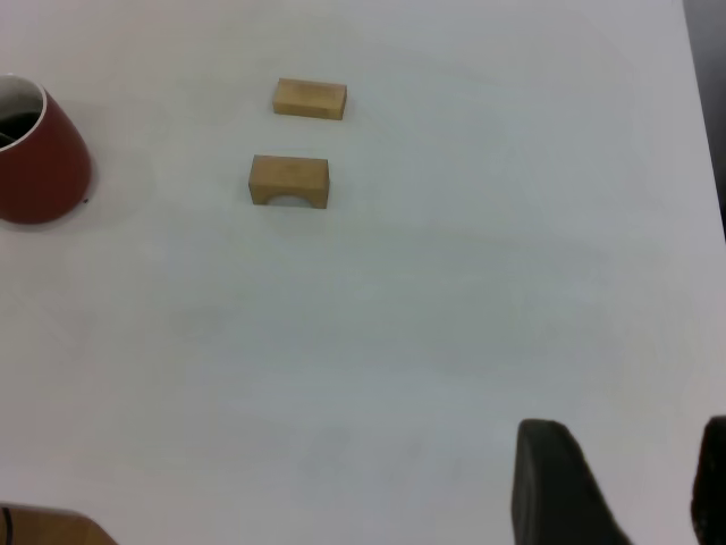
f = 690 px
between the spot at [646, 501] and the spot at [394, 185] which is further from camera the spot at [394, 185]
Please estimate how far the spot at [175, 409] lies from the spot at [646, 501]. 0.315 metres
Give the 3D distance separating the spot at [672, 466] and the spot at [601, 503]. 0.409 metres
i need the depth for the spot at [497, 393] 0.479 metres
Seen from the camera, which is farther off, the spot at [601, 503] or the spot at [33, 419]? the spot at [33, 419]
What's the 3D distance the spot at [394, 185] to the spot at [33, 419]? 0.320 metres
